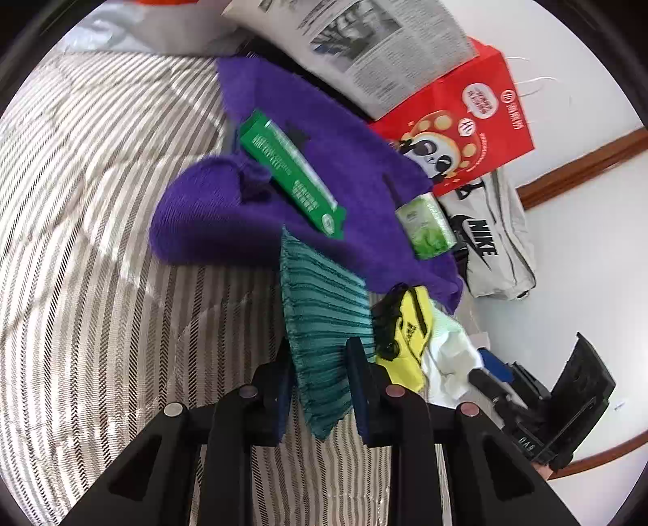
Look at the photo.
Q1. How far is pixel 459,360 from where the picture was taken?
A1. 0.228 meters

Q2. How far is the teal ribbed cloth @ 324,307 from where the picture was taken?
A2. 0.120 meters

Q3. How far is pixel 469,162 from where the picture was taken?
A3. 0.350 meters

Q4. How far is pixel 259,247 from where the picture was taken?
A4. 0.127 meters

Q5. How far is pixel 270,464 from where the picture was taken?
A5. 0.112 meters

